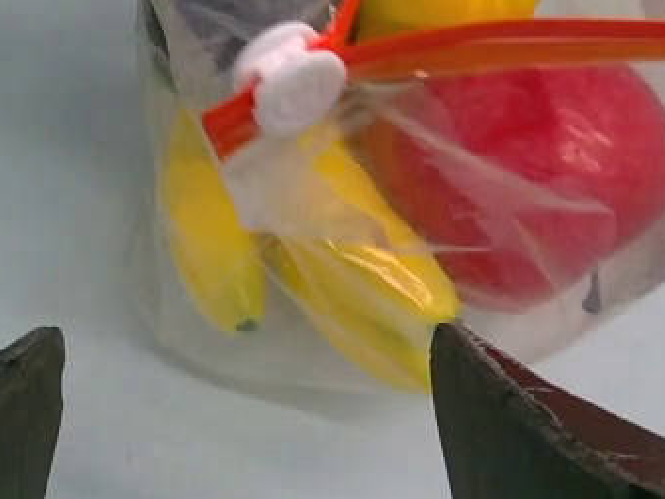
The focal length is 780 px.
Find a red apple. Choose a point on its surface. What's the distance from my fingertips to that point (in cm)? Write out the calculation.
Where the fingertips would meet: pixel (246, 349), depth ≈ 14.9 cm
Red apple: pixel (529, 173), depth ≈ 20.0 cm
Ahead = object depth − fingertip depth = 20.0 − 14.9 = 5.1 cm
Right of the fingertips ≈ 7.3 cm
Down from the fingertips ≈ -4.0 cm
Total distance = √(ahead² + right² + down²) = √(5.1² + 7.3² + (-4.0)²) = 9.8 cm
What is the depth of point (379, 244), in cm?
21.6
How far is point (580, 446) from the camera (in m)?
0.092
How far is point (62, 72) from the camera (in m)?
0.351
